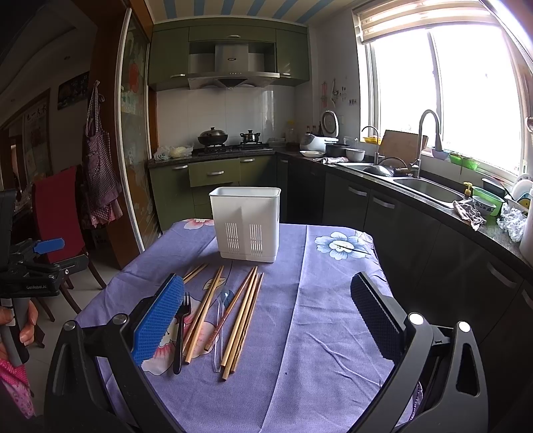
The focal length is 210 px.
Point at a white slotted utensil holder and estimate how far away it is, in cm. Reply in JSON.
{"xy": [246, 222], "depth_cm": 42.3}
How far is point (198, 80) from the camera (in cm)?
163.6
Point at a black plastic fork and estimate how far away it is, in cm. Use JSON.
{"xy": [181, 329], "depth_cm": 28.1}
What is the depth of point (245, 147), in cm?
207.4
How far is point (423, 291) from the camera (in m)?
0.597
